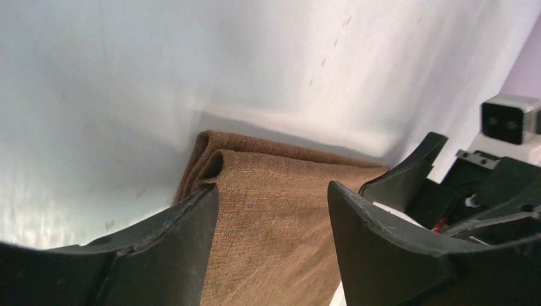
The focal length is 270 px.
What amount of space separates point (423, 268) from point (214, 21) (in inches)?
4.46

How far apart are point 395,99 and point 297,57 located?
14.8 cm

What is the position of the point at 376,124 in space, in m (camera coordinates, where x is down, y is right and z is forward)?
(-0.028, 0.098, 0.254)

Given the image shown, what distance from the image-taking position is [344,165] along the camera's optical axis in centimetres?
23.5

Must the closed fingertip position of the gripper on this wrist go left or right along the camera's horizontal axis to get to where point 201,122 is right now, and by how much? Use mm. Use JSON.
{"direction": "left", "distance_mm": 32}

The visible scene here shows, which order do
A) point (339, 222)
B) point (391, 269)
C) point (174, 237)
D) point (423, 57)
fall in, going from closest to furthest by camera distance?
point (391, 269) → point (174, 237) → point (339, 222) → point (423, 57)

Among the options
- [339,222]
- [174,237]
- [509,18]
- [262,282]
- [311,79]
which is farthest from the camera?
[509,18]

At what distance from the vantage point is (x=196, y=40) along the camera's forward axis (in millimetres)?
113

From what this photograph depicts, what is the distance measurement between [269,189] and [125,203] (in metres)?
0.09

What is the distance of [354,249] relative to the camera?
0.333 feet

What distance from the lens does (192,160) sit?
134 millimetres

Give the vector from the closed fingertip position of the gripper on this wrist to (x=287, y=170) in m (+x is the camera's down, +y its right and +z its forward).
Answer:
(-0.007, 0.012, 0.027)

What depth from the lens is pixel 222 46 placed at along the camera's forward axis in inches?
4.81

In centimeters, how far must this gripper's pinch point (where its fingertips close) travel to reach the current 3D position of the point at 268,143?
2.8

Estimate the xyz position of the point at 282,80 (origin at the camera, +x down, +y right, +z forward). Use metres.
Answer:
(-0.042, 0.006, 0.154)

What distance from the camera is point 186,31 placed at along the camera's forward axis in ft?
0.36

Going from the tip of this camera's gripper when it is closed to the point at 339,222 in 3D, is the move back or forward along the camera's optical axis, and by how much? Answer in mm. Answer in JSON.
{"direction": "back", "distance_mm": 25}

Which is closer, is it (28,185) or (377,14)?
(28,185)

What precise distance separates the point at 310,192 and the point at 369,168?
0.09 meters

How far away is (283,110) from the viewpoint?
164 millimetres

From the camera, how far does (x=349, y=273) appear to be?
108 mm

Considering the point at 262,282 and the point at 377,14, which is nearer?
the point at 377,14

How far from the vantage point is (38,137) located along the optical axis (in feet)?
0.30

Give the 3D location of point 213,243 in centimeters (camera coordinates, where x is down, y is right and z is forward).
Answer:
(5.3, -3.5, 16.4)

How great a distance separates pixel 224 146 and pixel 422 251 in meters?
0.10

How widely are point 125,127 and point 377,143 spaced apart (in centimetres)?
23.1

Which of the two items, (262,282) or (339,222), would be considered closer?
(339,222)
